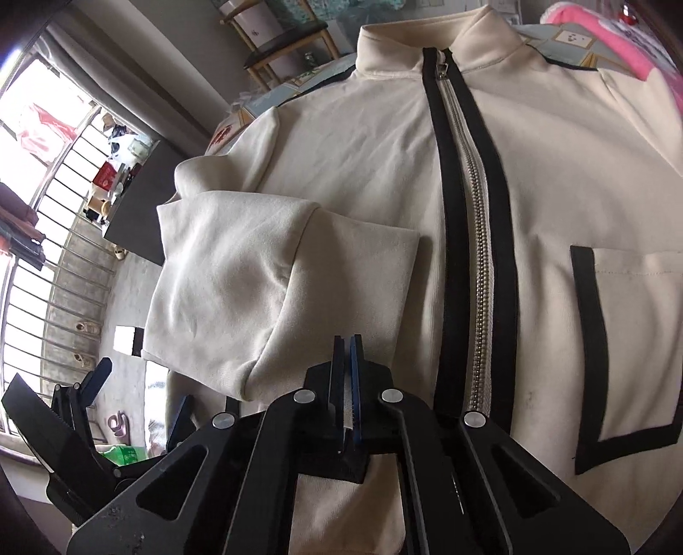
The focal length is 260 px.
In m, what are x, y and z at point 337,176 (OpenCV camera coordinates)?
(-0.008, -0.082, 0.196)

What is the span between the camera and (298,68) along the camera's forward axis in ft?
3.830

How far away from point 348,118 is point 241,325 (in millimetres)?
211

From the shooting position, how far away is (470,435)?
61mm

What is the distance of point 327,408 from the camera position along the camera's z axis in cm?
7.9

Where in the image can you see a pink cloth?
(620, 45)

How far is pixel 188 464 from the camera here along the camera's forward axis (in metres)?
0.050

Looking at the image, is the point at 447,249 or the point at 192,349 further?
the point at 192,349

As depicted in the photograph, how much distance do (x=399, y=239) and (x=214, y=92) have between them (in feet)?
4.879

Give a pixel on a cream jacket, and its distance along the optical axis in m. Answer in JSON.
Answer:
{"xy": [555, 170], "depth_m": 0.118}

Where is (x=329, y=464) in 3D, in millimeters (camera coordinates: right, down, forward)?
(-10, 96, 111)

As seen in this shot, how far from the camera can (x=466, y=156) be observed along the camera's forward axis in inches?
6.07

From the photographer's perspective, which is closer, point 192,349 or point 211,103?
point 192,349

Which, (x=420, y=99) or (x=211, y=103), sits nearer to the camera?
(x=420, y=99)

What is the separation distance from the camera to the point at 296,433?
0.215 ft

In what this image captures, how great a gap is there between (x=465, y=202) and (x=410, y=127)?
0.088m

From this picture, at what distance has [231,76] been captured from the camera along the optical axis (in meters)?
1.037

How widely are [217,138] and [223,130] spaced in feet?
0.063

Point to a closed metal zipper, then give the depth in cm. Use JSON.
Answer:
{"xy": [480, 255], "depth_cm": 13.3}

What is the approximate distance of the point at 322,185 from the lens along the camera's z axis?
0.199 m
